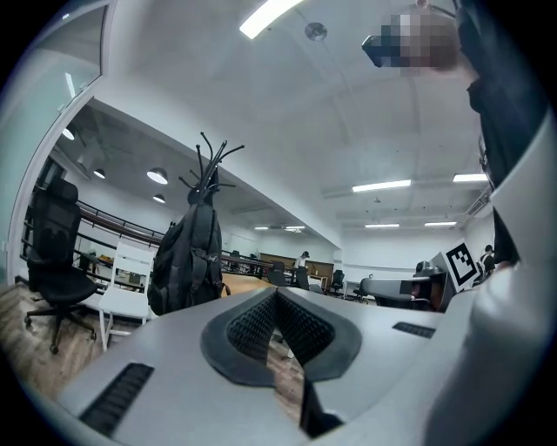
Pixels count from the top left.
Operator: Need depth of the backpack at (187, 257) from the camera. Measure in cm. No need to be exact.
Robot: roughly 42 centimetres
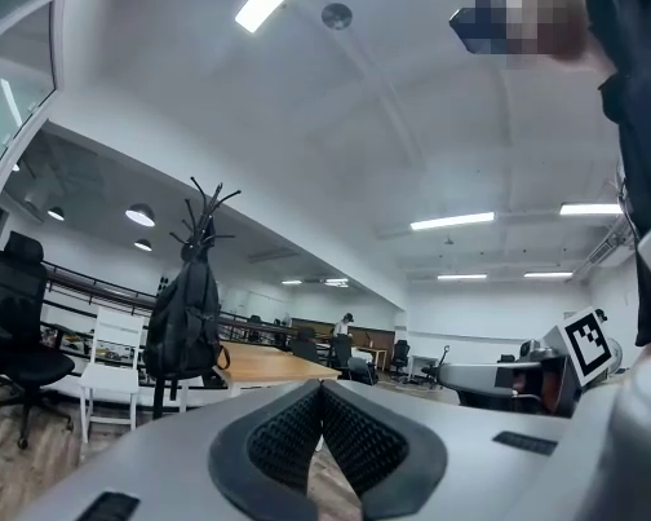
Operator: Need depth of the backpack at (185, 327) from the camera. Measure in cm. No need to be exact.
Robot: roughly 61 centimetres
